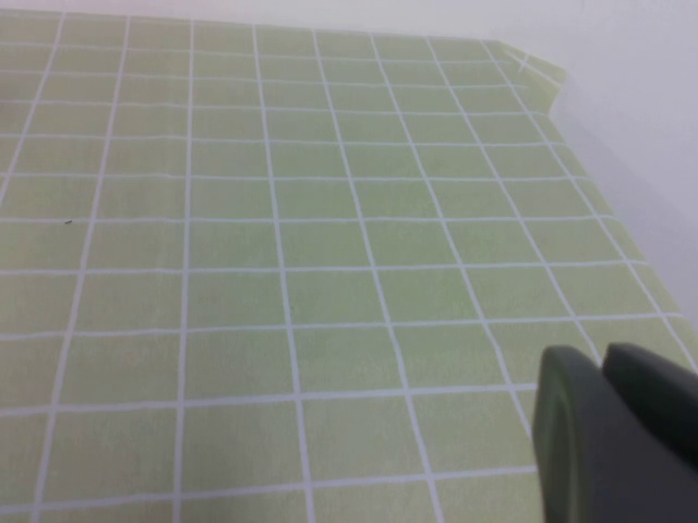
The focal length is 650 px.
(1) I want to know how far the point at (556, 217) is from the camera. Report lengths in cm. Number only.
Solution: 39.5
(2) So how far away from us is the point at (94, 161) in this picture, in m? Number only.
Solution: 0.384
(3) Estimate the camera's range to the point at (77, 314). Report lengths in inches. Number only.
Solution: 11.7
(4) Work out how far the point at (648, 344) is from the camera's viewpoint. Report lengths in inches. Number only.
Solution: 12.8
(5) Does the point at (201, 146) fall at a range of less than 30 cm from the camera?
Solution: no
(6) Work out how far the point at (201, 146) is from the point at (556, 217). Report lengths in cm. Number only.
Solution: 22.1
